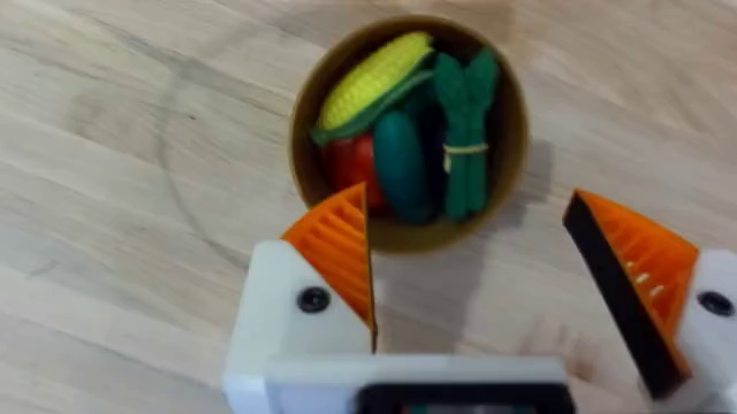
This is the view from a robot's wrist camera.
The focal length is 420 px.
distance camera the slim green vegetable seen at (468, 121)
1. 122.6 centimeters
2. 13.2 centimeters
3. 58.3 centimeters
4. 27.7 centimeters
4
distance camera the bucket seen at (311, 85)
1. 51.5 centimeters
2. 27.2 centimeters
2
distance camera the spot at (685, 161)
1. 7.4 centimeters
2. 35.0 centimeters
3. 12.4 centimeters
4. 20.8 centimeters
2
